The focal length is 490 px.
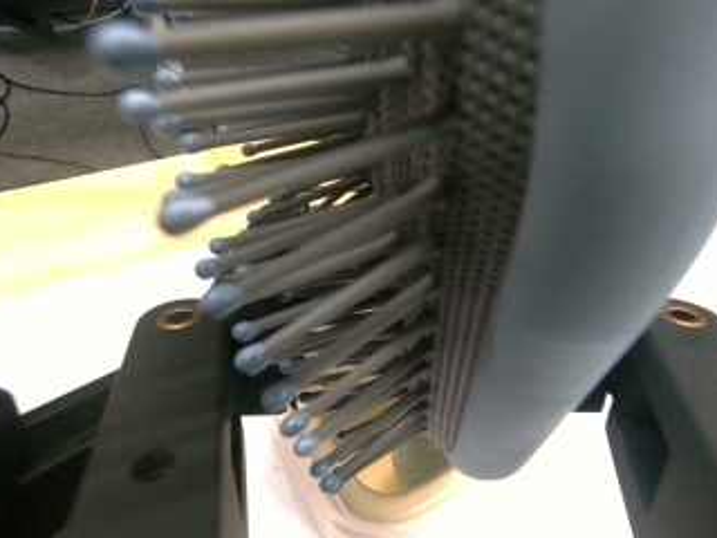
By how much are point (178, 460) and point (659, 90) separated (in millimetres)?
59

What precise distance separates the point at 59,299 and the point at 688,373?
0.288 m

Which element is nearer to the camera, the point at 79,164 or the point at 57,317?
the point at 57,317

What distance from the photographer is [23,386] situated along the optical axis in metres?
0.238

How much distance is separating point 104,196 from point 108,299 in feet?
0.311

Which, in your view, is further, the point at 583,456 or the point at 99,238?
the point at 99,238

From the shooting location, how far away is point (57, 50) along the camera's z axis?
1428 mm

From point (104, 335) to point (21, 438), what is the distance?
8.33 inches

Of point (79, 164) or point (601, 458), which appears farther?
point (79, 164)

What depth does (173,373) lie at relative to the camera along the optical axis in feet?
0.226

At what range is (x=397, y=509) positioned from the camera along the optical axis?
127 millimetres

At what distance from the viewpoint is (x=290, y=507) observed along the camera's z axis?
220mm

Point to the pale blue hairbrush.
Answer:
(624,202)

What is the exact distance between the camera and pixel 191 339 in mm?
76

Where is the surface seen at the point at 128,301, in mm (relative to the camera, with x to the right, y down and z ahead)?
(-125, 18, 271)

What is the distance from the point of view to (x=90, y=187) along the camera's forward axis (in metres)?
0.334

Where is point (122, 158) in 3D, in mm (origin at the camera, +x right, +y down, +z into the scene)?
(-578, -272, 1217)

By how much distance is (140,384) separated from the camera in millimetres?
67
